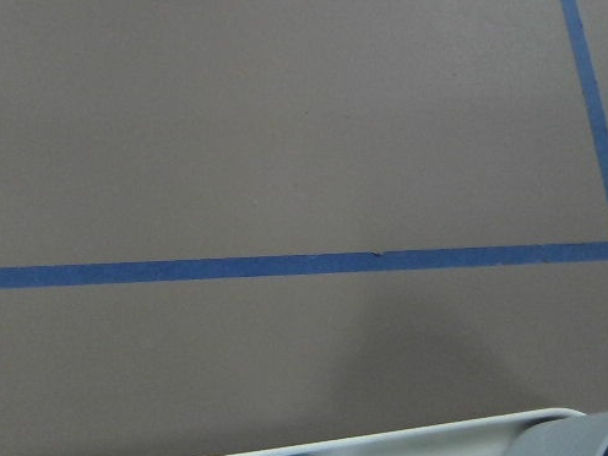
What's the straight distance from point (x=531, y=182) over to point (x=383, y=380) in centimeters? 13 centimeters
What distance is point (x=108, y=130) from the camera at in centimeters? 29 centimeters
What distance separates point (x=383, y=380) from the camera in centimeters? 27 centimeters
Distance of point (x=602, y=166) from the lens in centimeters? 32 centimeters
